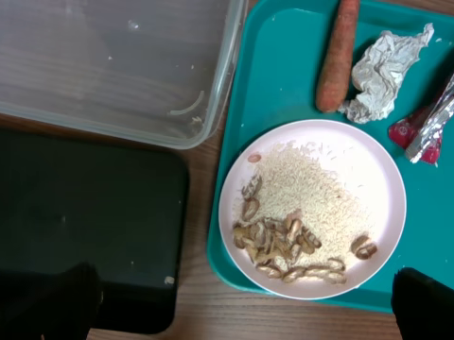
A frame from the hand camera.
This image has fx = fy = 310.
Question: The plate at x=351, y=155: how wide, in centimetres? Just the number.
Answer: 18.6

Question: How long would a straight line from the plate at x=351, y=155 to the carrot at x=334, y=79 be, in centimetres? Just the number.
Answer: 7.8

